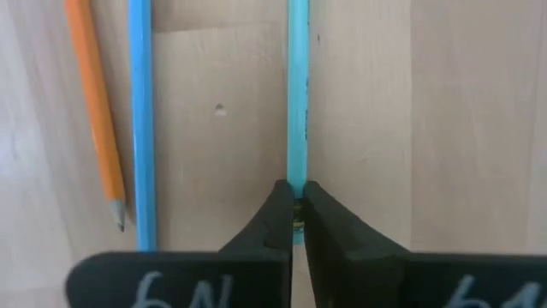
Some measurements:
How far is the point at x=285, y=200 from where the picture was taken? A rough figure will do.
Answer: 3 inches, roughly.
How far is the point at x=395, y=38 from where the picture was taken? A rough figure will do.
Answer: 4 inches, roughly.
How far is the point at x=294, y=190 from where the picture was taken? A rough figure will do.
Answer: 4 inches, roughly.
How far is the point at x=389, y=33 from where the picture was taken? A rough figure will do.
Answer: 4 inches, roughly.
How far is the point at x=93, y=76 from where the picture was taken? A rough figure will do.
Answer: 3 inches, roughly.
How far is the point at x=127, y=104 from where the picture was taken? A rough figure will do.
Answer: 4 inches, roughly.
